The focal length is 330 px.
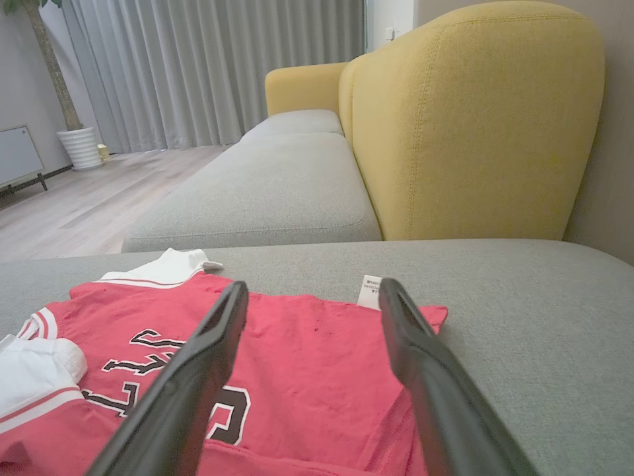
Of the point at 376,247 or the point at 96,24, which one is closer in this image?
the point at 376,247

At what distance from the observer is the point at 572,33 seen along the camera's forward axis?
18.45 inches

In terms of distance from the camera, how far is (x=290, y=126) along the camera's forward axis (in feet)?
6.069

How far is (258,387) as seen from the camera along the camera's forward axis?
23.4 centimetres

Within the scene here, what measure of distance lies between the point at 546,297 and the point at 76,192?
9.676 feet

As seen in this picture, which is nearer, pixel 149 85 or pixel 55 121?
pixel 55 121

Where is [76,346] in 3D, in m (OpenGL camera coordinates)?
(-0.209, -0.094, -0.267)

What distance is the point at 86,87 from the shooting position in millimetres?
3555

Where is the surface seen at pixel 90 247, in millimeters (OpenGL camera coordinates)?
(-1040, -43, -1454)

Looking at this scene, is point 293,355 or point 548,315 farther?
point 548,315

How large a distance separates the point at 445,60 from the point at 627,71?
0.267m

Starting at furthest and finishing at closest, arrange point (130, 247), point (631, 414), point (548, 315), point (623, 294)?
point (130, 247) > point (623, 294) > point (548, 315) > point (631, 414)

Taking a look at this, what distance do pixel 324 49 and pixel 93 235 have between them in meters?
2.904

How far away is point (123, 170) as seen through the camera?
2951 mm

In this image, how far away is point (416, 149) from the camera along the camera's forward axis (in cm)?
54.4

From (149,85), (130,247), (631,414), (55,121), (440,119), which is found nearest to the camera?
(631,414)

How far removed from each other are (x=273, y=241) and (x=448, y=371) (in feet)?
1.929

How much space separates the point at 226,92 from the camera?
11.764 ft

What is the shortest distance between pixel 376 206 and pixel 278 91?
7.665 ft

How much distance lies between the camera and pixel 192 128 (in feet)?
12.333

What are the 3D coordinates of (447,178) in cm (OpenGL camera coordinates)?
(21.2, 9.6, -54.4)

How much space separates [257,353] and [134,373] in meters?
0.099

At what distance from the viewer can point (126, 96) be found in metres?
3.616
